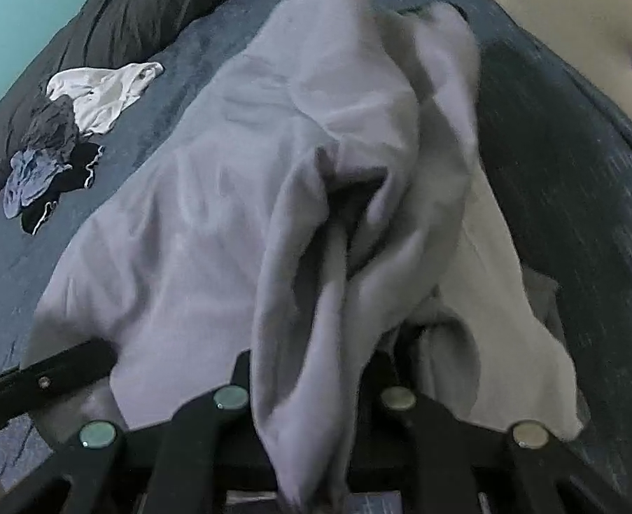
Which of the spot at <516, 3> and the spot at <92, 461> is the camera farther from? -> the spot at <516, 3>
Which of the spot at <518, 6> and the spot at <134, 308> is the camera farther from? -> the spot at <518, 6>
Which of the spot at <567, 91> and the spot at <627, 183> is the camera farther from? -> the spot at <567, 91>
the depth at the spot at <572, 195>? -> 23 cm
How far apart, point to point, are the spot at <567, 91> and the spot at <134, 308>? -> 31 cm
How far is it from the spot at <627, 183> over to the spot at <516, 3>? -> 20 cm
